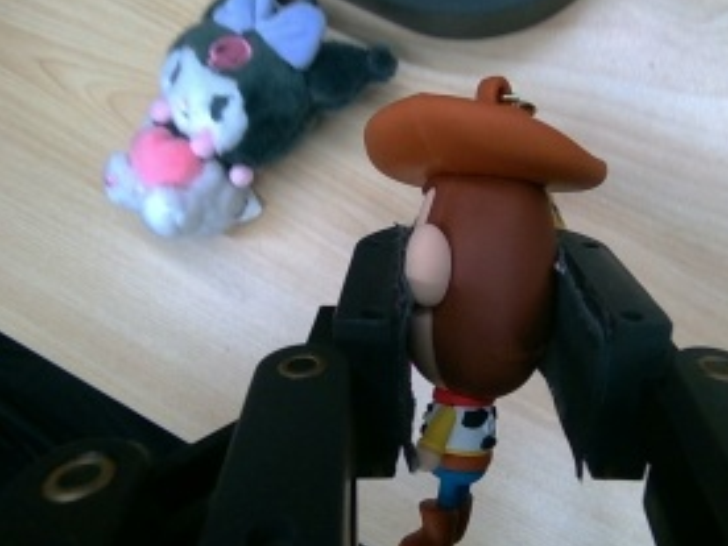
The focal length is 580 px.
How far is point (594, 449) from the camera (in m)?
0.078
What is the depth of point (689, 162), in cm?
25.0
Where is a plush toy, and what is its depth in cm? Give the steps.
Location: (254, 77)
Edge pixels: (138, 209), (324, 15)
Apparent size = √((324 − 138)² + (209 − 15)²) = 269 px
Real size ≈ 11.1 cm
Depth = focal length × real size / apparent size = 580 × 11.1 / 269 = 23.9 cm
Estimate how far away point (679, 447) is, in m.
0.064
